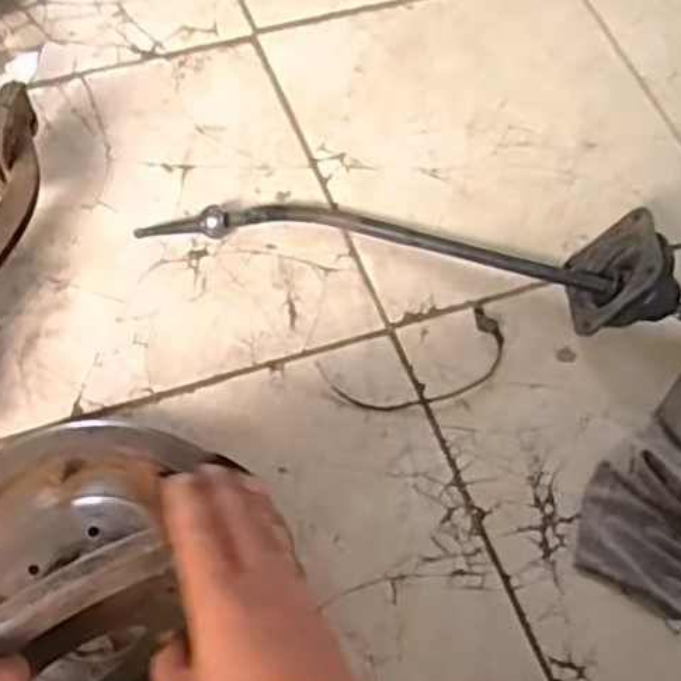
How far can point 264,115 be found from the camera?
0.954 m

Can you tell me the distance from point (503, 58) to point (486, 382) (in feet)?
1.280

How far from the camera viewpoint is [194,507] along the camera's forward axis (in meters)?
0.438

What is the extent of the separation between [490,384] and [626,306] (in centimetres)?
13.6

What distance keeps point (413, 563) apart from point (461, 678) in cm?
10.2

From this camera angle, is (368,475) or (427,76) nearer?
(368,475)

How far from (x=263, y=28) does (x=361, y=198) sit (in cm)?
24.3

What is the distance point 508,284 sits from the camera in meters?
0.895

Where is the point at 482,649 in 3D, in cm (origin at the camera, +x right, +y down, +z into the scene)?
(11.9, 26.2, 74.3)

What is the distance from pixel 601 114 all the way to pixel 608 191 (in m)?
0.099

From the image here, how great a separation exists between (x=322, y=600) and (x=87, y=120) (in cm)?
55.4

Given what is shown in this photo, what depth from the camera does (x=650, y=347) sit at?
2.918 ft

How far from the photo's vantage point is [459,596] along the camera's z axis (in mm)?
765

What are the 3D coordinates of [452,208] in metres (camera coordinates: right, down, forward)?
(0.112, -0.133, 0.927)

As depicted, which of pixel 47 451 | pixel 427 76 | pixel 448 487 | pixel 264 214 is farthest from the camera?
pixel 427 76

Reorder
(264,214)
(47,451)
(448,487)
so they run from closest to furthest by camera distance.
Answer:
(47,451) < (448,487) < (264,214)

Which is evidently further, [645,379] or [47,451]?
[645,379]

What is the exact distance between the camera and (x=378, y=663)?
0.717 meters

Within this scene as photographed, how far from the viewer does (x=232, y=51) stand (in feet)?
3.237

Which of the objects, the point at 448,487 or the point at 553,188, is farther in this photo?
the point at 553,188

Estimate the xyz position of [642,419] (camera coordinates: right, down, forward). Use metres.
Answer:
(0.279, 0.075, 0.856)

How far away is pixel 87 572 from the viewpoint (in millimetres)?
404

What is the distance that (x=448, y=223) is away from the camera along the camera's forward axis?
0.919m
